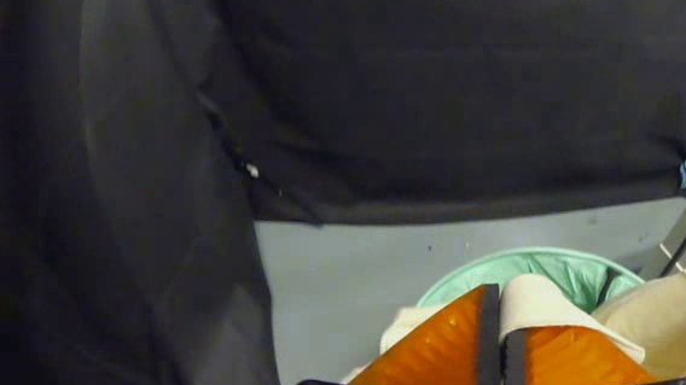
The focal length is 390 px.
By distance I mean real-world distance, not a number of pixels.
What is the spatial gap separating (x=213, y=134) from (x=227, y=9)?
33.4cm

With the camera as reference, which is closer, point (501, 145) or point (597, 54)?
point (597, 54)

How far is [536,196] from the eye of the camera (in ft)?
3.343

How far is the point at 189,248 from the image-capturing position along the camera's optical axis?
78.6 cm

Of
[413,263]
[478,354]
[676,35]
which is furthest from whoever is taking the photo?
[413,263]

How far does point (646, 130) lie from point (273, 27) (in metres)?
0.989

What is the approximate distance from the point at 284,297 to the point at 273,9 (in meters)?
0.778

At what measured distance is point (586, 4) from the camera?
1.935 feet

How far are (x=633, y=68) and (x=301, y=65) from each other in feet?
2.568

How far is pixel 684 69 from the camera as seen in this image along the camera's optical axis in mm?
614

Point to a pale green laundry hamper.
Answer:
(523, 261)

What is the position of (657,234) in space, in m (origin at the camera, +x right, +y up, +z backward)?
(0.902, -0.200, -0.876)

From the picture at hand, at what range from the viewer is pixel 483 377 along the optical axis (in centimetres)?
8.8

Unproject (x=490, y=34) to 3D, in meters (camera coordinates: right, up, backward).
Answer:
(0.290, 0.369, -0.688)

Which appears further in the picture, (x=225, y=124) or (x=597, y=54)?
(x=225, y=124)

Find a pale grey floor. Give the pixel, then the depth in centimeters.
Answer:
(332, 273), 103.3 centimeters

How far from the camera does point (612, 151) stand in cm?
85.1

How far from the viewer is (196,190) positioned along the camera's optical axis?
84.7 cm

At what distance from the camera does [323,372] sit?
0.833 m
